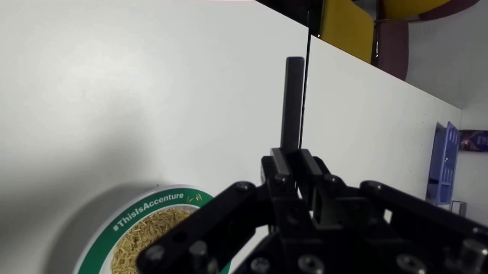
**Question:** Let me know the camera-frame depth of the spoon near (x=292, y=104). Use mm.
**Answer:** Depth: 162 millimeters.

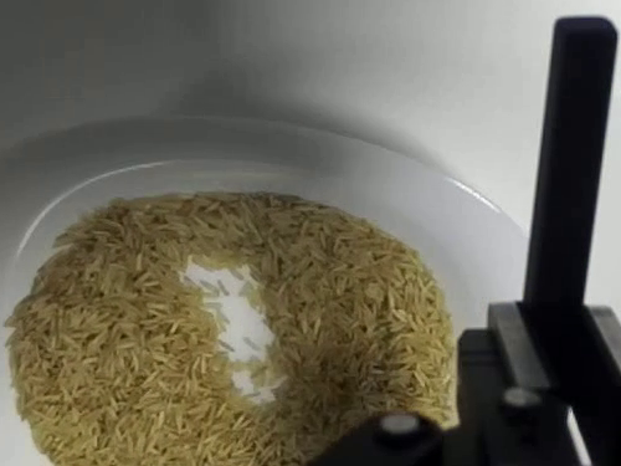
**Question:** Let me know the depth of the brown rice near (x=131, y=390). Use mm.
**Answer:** Depth: 325 millimeters.

